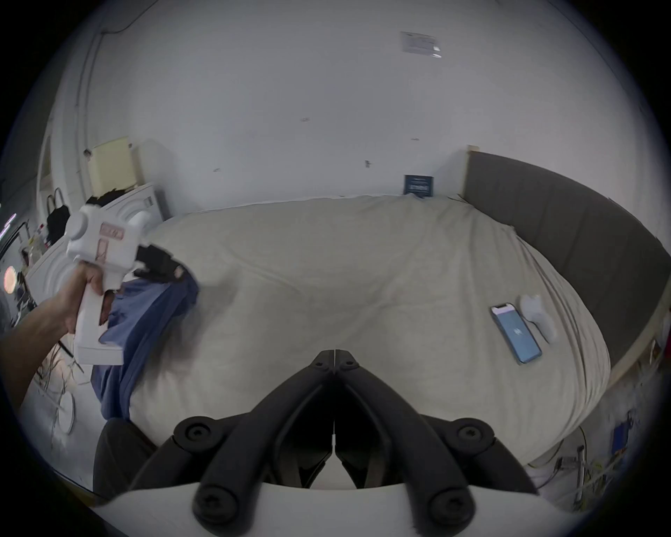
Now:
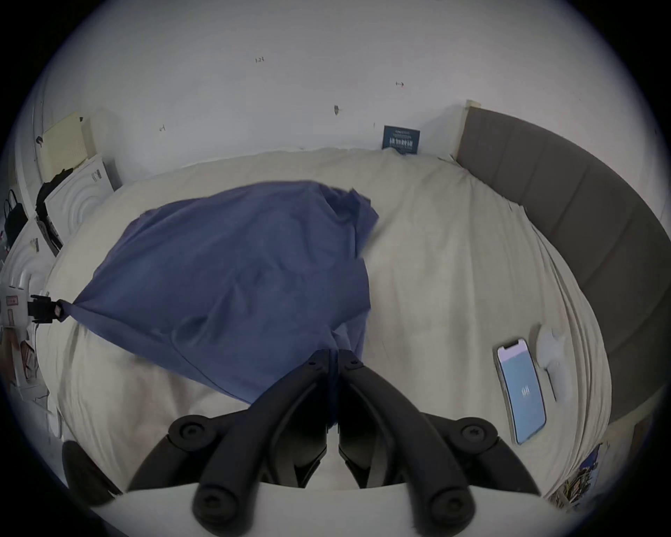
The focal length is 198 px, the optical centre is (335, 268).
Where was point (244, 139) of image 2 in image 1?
[292, 187]
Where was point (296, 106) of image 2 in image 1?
[334, 161]
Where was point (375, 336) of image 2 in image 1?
[417, 301]
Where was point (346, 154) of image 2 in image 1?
[378, 200]
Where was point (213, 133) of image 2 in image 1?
[265, 180]
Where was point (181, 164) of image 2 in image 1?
[233, 204]
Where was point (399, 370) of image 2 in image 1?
[433, 316]
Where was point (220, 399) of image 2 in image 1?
[332, 338]
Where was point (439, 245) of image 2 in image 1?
[449, 257]
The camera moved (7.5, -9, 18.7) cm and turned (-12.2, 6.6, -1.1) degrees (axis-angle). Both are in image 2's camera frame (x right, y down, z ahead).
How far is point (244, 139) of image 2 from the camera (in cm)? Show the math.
In image 1: (292, 187)
Lens distortion: too large to triangulate
Estimated depth ~ 77.4 cm
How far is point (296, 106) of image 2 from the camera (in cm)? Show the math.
In image 1: (334, 161)
Lens distortion: too large to triangulate
Estimated depth ~ 68.7 cm
